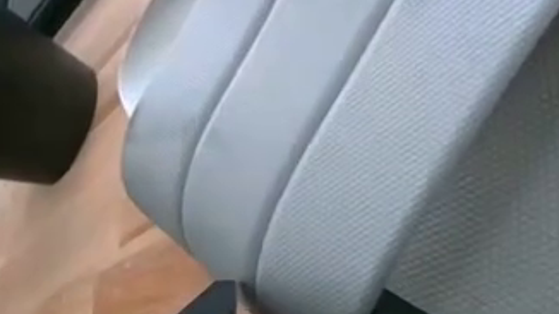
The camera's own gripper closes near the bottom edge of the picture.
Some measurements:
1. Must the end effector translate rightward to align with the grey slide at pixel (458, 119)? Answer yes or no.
yes
